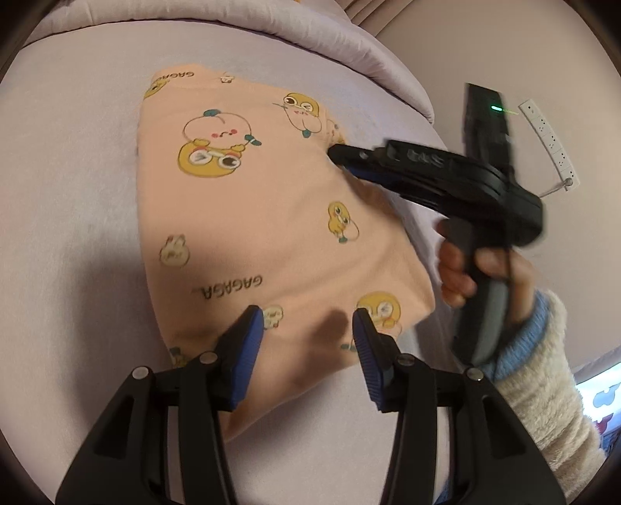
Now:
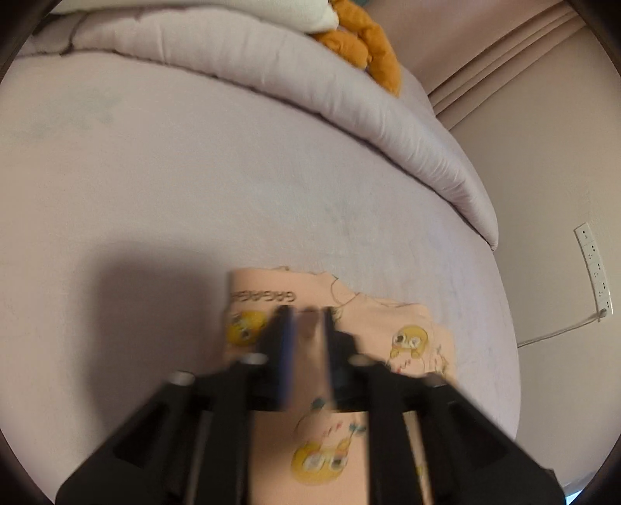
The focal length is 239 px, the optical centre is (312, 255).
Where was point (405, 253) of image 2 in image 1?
[299, 84]
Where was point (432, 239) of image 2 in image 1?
[338, 86]
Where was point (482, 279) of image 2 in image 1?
[415, 133]
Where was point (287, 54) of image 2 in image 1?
out of view
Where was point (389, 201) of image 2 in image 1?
[283, 60]
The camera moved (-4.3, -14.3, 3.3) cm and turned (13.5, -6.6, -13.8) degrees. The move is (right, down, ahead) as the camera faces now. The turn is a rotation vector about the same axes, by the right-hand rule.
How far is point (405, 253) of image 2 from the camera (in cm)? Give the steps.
In image 1: (299, 84)
Lens distortion: too large to triangulate
Depth by eye ≈ 24.9 cm
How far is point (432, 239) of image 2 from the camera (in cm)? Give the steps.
In image 1: (338, 86)
Lens distortion: too large to triangulate
Depth by eye ≈ 31.5 cm
